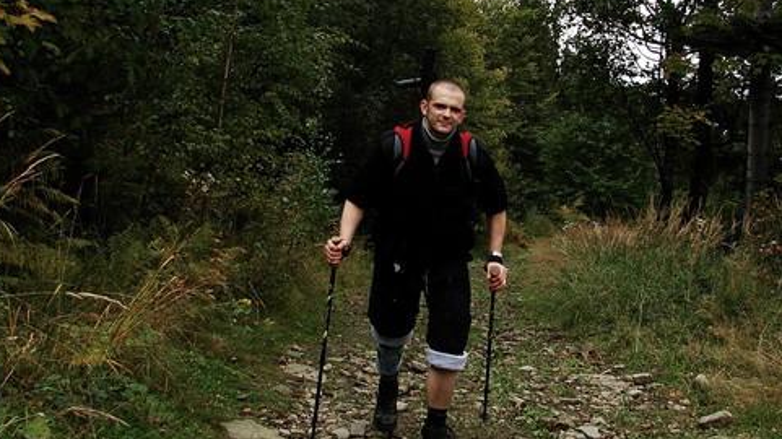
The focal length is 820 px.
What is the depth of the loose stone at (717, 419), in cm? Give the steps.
Endpoints: (698, 425), (732, 413)
Physical size ≈ 23.8 cm
Apparent size = √((732 - 698)² + (425 - 413)²) = 36 px
Depth = focal length · physical size / apparent size = 820 · 23.8 / 36 = 542.1 cm
